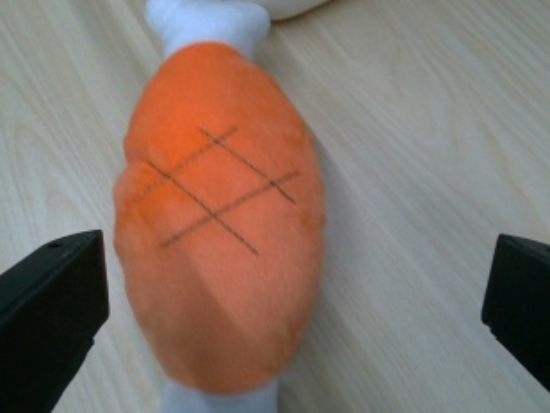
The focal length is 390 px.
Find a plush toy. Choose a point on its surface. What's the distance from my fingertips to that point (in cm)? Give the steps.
Where the fingertips would meet: at (286, 235), depth ~ 11.2 cm
Plush toy: at (221, 196), depth ~ 12.2 cm
Forward = object depth - fingertip depth = 12.2 - 11.2 = 1.0 cm
Right of the fingertips ~ -2.0 cm
Down from the fingertips ~ -1.2 cm
Distance = sqrt(forward**2 + right**2 + down**2) = sqrt(1.0**2 + (-2.0)**2 + (-1.2)**2) = 2.5 cm
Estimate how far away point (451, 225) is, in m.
0.167
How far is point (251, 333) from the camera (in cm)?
11.6
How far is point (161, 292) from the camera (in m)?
0.120
